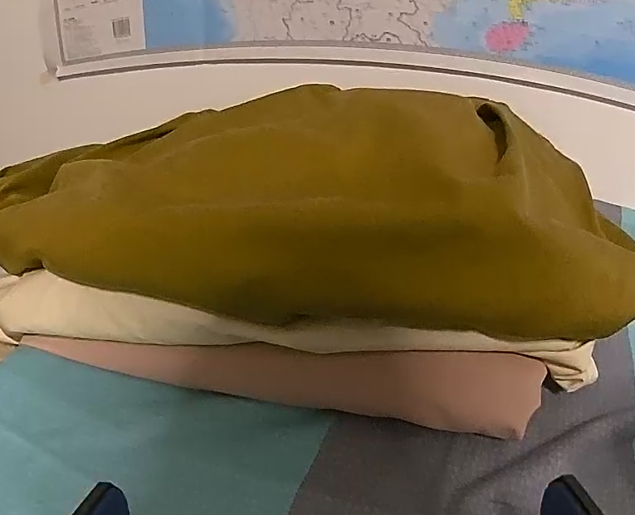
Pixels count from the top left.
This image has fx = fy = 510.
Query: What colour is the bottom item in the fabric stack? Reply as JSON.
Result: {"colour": "dusty pink"}
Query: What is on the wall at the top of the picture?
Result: It is a map.
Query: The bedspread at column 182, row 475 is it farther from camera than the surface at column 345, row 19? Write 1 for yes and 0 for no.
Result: 0
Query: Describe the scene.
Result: Three pieces of fabric, which look like folded clothes, are stacked on a teal and grey cloth surface. The top one is olive-mustard, the middle one cream and the bottom one dusty pink. Behind them is a pale wall with a map on it, and two dark gripper tips show at the bottom edge.
